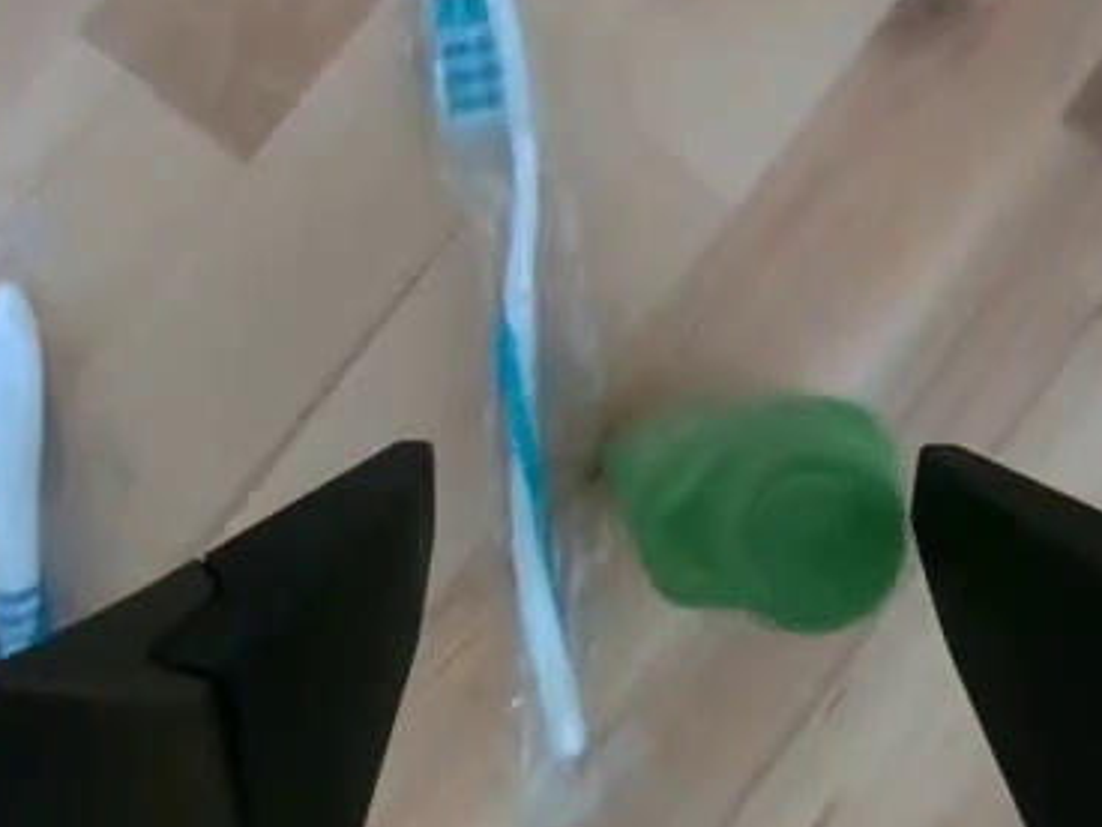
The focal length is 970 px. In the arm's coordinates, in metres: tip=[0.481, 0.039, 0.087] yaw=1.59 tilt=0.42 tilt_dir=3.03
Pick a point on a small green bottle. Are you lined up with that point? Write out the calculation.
Small green bottle: pixel (759, 510)
Going straight down, the gripper lands at: (609, 431)
Error right in the picture ≈ 0.011 m
Error up in the picture ≈ -0.004 m
Picture right, in the arm's axes = (cos(yaw), sin(yaw)) = (cos(1.59), sin(1.59)) = (-0.019, 1.000)
Picture up, in the arm's axes = (-sin(yaw), cos(yaw)) = (-1.000, -0.019)
Move = error right × picture right + error up × picture up = 0.011 × (-0.019, 1.000) + (-0.004) × (-1.000, -0.019) = (0.004, 0.011) m
New position = tip + move = (0.481, 0.039) + (0.004, 0.011) = (0.485, 0.050) m
Length of the move = √(0.004² + 0.011²) = 0.012 m
Lined up (within 0.02 m)? 0.012 < 0.02, so yes
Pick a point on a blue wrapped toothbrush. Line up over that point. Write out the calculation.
Blue wrapped toothbrush: pixel (513, 373)
Going straight down, the gripper lands at: (609, 431)
Error right in the picture ≈ -0.020 m
Error up in the picture ≈ 0.012 m
Picture right, in the arm's axes = (cos(yaw), sin(yaw)) = (cos(1.59), sin(1.59)) = (-0.019, 1.000)
Picture up, in the arm's axes = (-sin(yaw), cos(yaw)) = (-1.000, -0.019)
Move = error right × picture right + error up × picture up = -0.020 × (-0.019, 1.000) + 0.012 × (-1.000, -0.019) = (-0.012, -0.020) m
New position = tip + move = (0.481, 0.039) + (-0.012, -0.020) = (0.469, 0.019) m
Length of the move = √((-0.012)² + (-0.020)²) = 0.023 m
Lined up before moving (within 0.02 m)? 0.023 ≥ 0.02, so no
